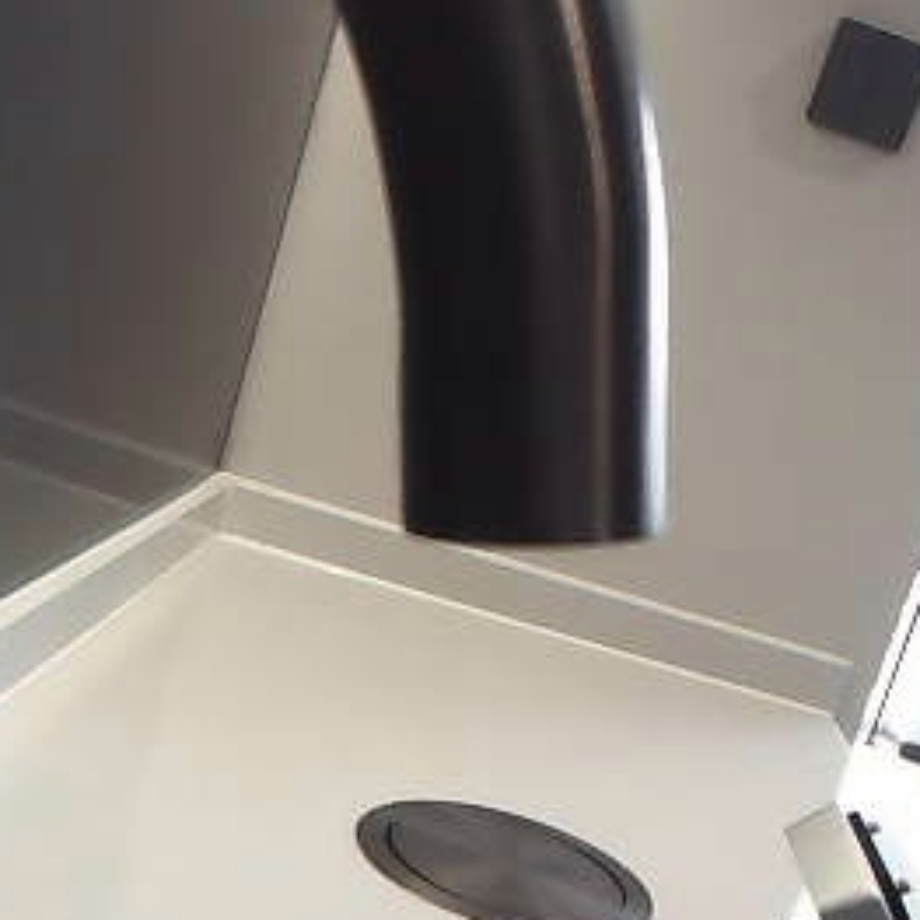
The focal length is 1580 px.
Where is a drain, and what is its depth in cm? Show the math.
Location: (498, 869)
Opposite edges: (359, 822), (647, 918)
Apparent span = √((647 − 359)² + (918 − 822)²) = 304 px
True span ≈ 16.6 cm
Depth = focal length × true span / apparent span = 1580 × 16.6 / 304 = 86.3 cm
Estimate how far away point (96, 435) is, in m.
0.959
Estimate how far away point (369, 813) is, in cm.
88.2
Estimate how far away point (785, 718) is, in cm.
138.3
